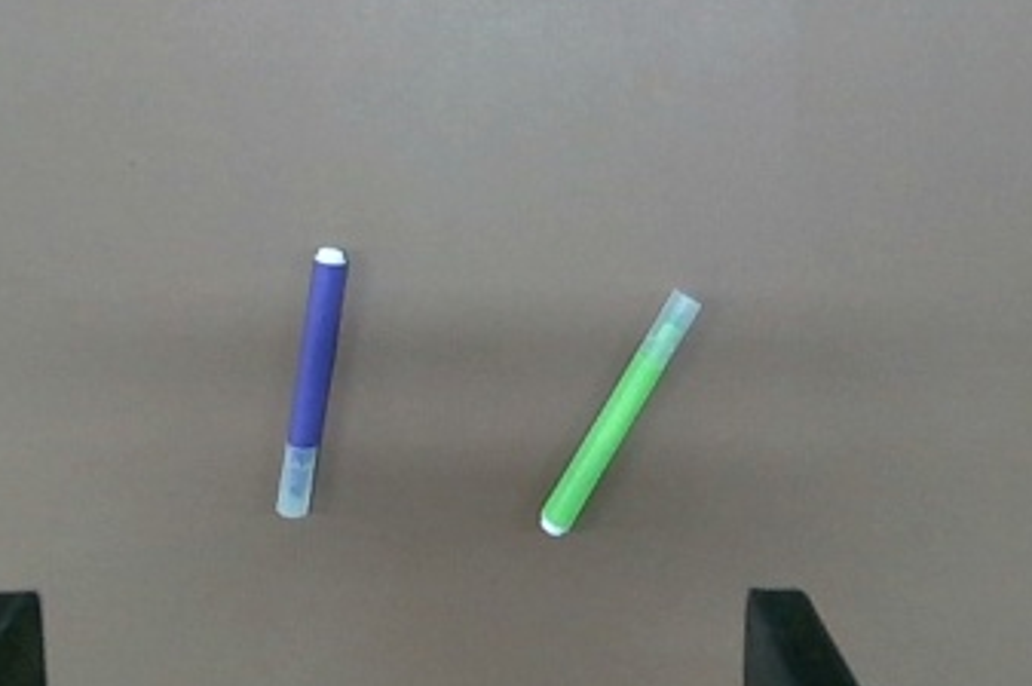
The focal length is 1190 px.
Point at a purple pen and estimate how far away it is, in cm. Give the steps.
Location: (329, 264)
Edges: (291, 517), (334, 248)
Size in the image = √((334 − 291)² + (517 − 248)²) = 272 px
Real size ≈ 13.5 cm
Depth = focal length × real size / size in the image = 1190 × 13.5 / 272 = 59.1 cm
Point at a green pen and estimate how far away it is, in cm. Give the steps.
Location: (617, 418)
Edges: (549, 530), (688, 296)
Size in the image = √((688 − 549)² + (530 − 296)²) = 272 px
Real size ≈ 12.9 cm
Depth = focal length × real size / size in the image = 1190 × 12.9 / 272 = 56.4 cm
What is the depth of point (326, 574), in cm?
58.3
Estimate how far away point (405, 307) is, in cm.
57.1
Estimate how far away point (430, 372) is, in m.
0.57
